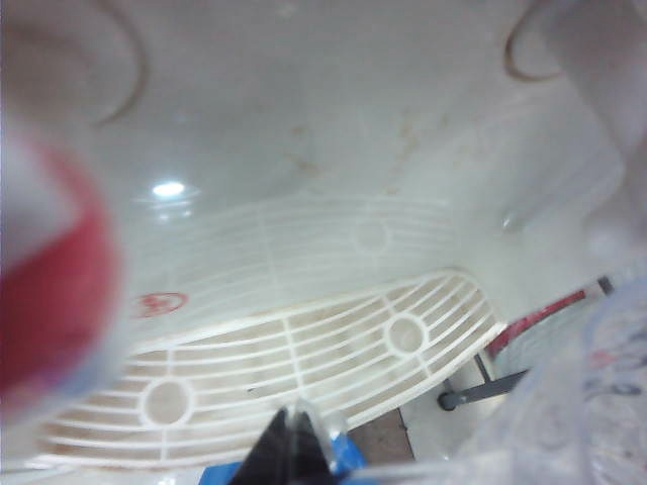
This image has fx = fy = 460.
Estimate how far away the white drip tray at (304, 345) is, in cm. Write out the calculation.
Real size ≈ 23.0 cm
Edge pixels: (39, 444), (494, 318)
Size in the image = √((494 - 39)² + (444 - 318)²) = 472 px
Depth = focal length · real size / size in the image = 460 · 23.0 / 472 = 22.4 cm
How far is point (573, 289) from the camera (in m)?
0.206
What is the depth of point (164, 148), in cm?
9.6
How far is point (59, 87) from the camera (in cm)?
7.4
